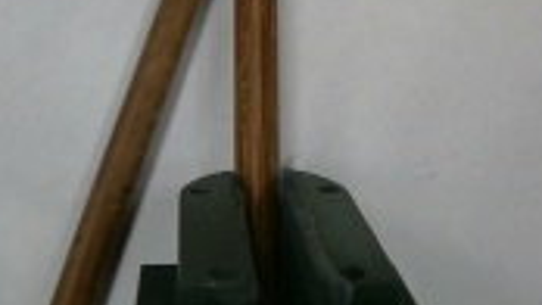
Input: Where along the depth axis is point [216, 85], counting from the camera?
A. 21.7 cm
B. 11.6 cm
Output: B
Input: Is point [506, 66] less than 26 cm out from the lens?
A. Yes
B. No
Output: A
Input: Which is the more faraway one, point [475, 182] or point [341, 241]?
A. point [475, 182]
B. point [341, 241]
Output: A
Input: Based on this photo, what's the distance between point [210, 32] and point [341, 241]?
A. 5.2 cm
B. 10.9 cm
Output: A
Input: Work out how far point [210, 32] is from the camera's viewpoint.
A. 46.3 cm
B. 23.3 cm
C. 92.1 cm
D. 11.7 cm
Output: D
